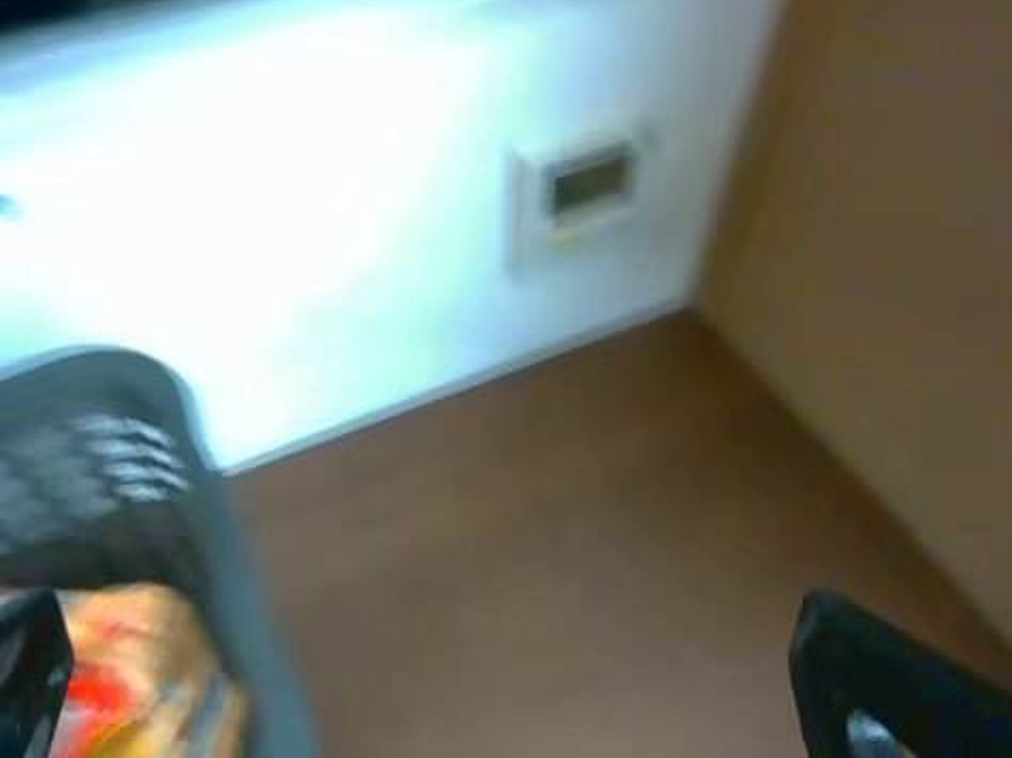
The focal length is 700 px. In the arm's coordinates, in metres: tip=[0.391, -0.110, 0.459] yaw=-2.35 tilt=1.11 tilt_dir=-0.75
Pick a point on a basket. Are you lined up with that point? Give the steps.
Basket: pixel (39, 483)
Spot straight below the gripper: below the picture
Gap right in the picture ≈ -0.258 m
Gap up in the picture ≈ 0.176 m
Picture right, in the arm's axes = (cos(yaw), sin(yaw)) = (cos(-2.35), sin(-2.35)) = (-0.703, -0.711)
Picture up, in the arm's axes = (-sin(yaw), cos(yaw)) = (0.711, -0.703)
Move = gap right × picture right + gap up × picture up = -0.258 × (-0.703, -0.711) + 0.176 × (0.711, -0.703) = (0.307, 0.060) m
Target = tip + move = (0.391, -0.110) + (0.307, 0.060) = (0.698, -0.050) m
Distance to move = √(0.307² + 0.060²) = 0.313 m
Lined up (within 0.02 m)? 0.313 ≥ 0.02, so no
